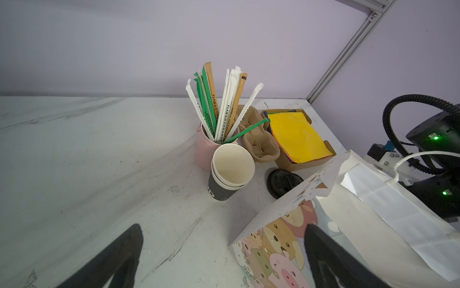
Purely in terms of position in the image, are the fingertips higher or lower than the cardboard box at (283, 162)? lower
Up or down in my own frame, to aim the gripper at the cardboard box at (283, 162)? down
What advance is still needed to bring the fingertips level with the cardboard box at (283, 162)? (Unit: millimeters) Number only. 349
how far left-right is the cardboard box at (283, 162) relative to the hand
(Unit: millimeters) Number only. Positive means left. -174
